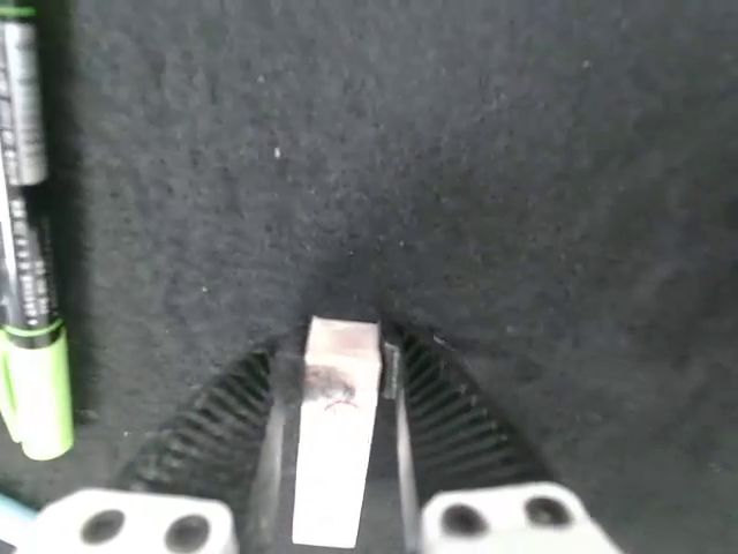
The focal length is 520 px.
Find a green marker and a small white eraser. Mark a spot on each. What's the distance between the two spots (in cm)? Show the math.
Green marker: at (29, 231), depth ~ 10.4 cm
Small white eraser: at (336, 428), depth ~ 12.0 cm
Offset across the image ~ 7.4 cm
Depth offset = 12.0 - 10.4 = 1.6 cm
Total distance = sqrt(offset across the image**2 + depth offset**2) = sqrt(7.4**2 + 1.6**2) = 7.6 cm
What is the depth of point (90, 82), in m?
0.09
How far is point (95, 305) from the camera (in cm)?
12.1
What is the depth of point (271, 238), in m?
0.11
